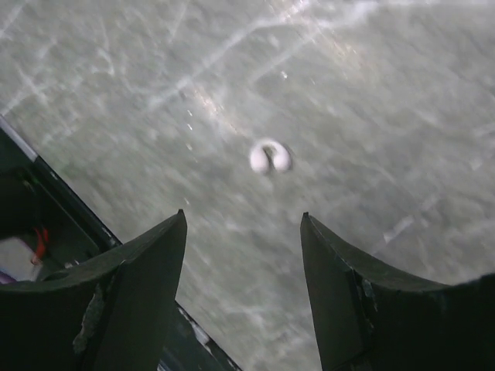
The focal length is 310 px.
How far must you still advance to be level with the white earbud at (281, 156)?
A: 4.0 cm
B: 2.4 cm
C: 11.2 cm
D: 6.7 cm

D

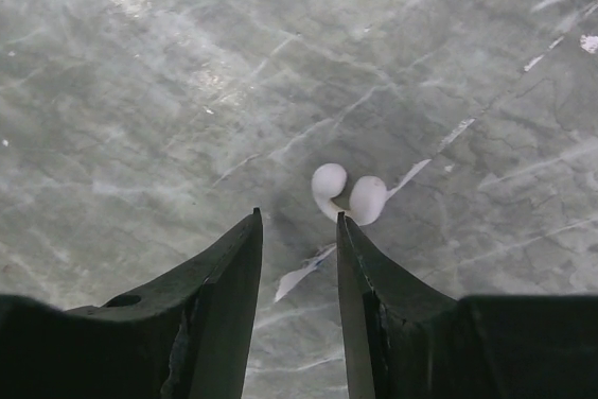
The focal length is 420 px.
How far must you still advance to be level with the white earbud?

1.7 cm.

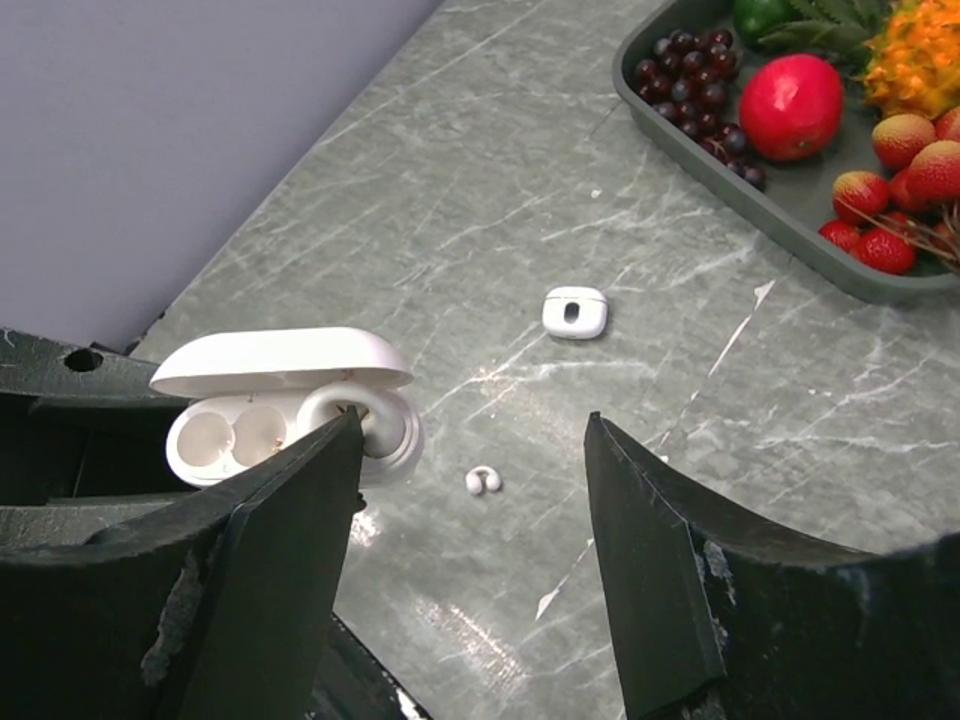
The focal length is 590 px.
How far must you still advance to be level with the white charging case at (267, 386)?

0.9 cm.

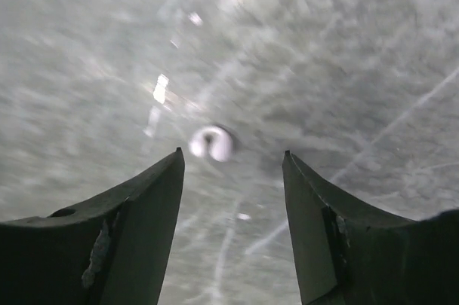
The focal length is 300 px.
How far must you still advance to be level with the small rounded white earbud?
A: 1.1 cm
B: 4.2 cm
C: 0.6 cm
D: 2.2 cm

B

